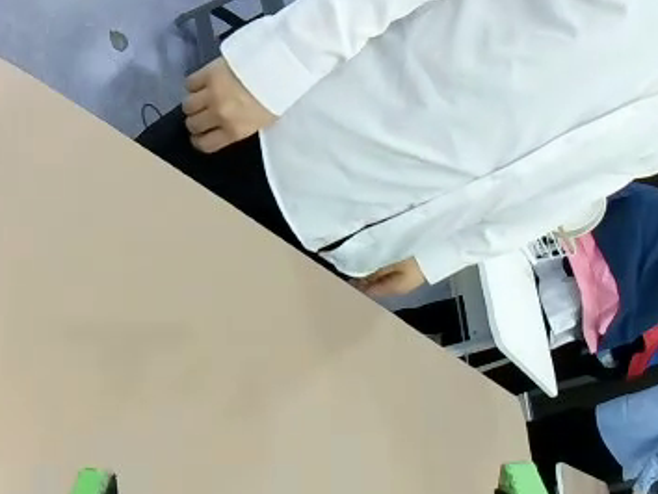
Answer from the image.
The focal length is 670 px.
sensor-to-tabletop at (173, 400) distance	430 mm.
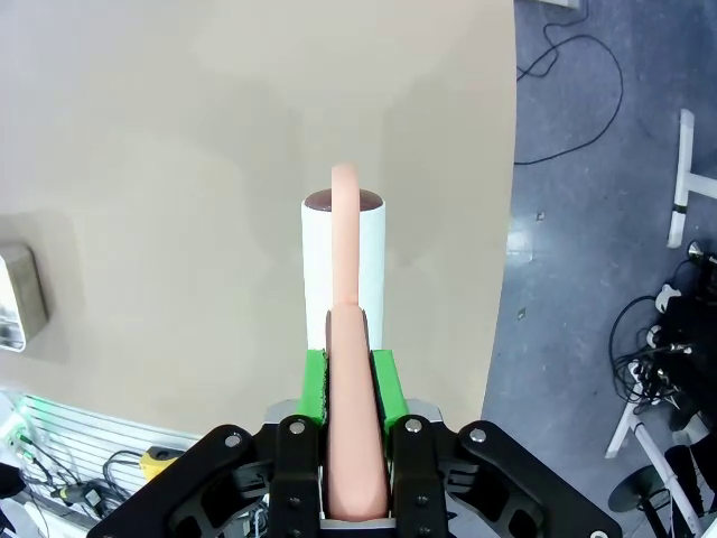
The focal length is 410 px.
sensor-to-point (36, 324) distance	372 mm.
